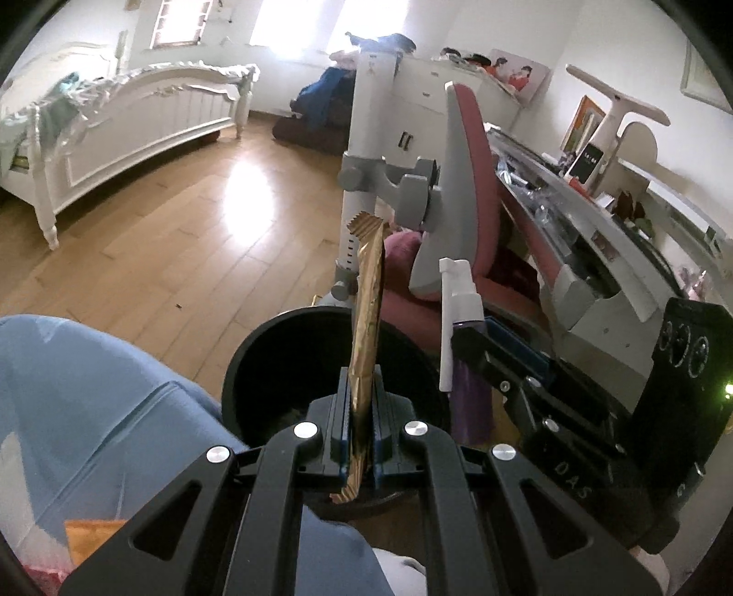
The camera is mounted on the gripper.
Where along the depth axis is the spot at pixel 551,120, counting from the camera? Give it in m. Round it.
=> 1.27 meters
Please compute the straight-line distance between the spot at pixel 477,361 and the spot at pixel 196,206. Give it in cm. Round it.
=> 148 centimeters
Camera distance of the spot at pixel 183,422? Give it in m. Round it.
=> 0.14 meters
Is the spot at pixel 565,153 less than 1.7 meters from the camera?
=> yes
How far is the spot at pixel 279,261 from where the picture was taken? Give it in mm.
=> 1115 millimeters
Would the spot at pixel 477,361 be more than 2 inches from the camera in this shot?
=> yes
